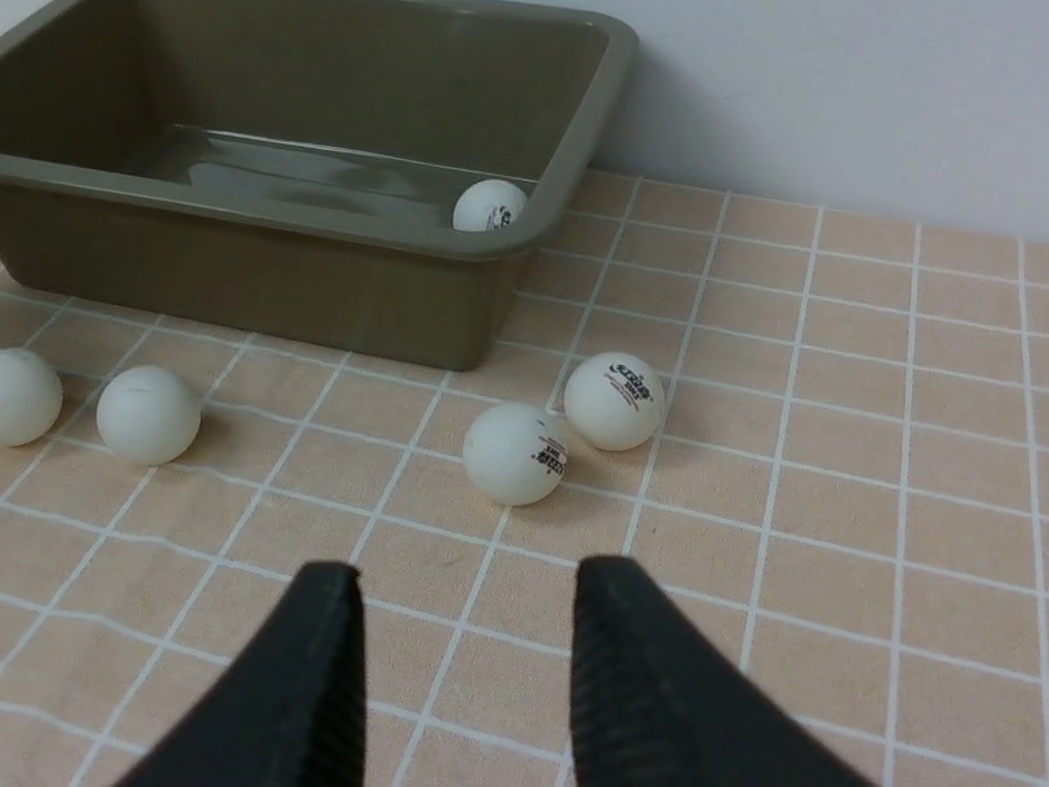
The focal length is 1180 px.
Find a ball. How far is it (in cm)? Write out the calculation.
Pixel: (517, 439)
Opposite edges: (463, 454), (566, 454)
Span in the image = 566 - 463 = 103 px
Physical span ~ 3.9 cm
Depth = focal length * physical span / span in the image = 1180 * 3.9 / 103 = 44.7 cm
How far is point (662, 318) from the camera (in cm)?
55.7
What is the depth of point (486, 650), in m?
0.41
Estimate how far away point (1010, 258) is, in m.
0.59
